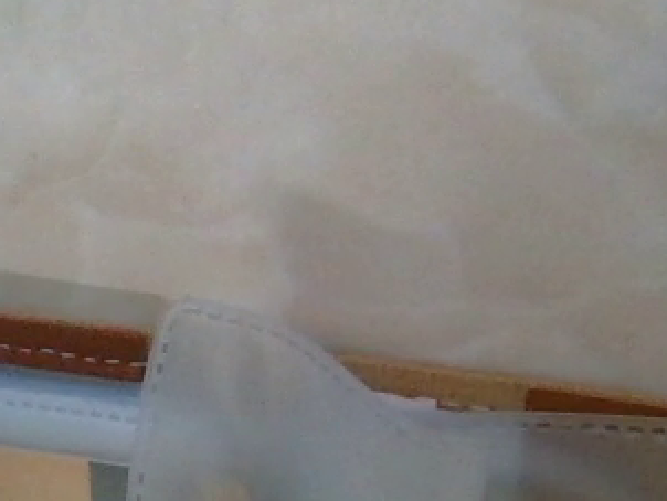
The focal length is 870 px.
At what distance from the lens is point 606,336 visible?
3.22 inches

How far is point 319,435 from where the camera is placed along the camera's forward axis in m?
0.084

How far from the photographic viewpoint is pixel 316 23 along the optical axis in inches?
3.61

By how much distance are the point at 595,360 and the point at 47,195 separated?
0.067m

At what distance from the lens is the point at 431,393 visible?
0.088 metres

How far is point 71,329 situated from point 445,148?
5.0cm

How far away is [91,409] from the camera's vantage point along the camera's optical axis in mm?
94

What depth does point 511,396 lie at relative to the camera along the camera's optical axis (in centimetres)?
8.5

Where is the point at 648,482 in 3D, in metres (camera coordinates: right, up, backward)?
(0.030, -0.022, -0.079)

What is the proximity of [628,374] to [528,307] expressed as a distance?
1.1cm

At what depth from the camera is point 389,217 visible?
0.295 feet

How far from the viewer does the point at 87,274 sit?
4.17 inches

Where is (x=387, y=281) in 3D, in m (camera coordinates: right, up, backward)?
(0.006, -0.003, -0.090)

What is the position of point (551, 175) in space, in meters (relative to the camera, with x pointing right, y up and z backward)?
(0.021, 0.007, -0.083)

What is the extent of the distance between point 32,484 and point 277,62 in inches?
2.11

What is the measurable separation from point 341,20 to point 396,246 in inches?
0.92

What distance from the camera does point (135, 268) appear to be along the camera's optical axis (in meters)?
0.103

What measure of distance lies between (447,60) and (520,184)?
0.046ft

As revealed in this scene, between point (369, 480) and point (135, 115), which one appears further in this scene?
point (135, 115)
